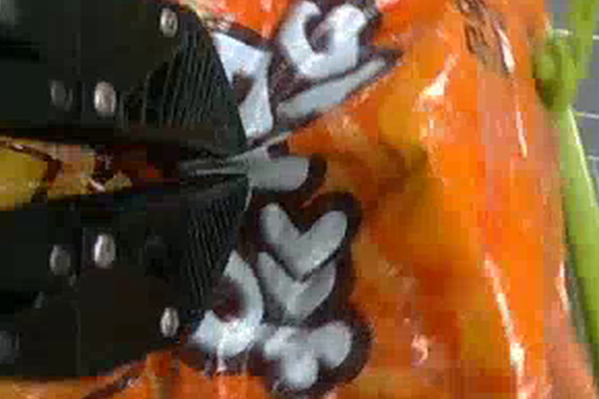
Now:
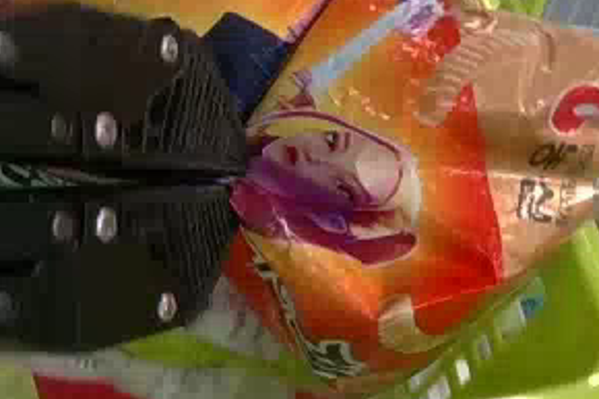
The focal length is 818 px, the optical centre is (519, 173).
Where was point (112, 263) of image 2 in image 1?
on the gripper
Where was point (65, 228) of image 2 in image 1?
on the gripper
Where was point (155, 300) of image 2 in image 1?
on the gripper
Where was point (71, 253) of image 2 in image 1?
on the gripper
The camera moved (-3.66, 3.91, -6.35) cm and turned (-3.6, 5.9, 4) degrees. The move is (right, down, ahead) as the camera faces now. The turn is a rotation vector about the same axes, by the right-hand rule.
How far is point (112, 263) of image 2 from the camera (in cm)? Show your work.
Same point in image 1: it moves with the camera, so can't triangulate
Depth ≈ 12.8 cm
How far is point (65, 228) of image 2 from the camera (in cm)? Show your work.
Same point in image 1: it moves with the camera, so can't triangulate
Depth ≈ 11.8 cm
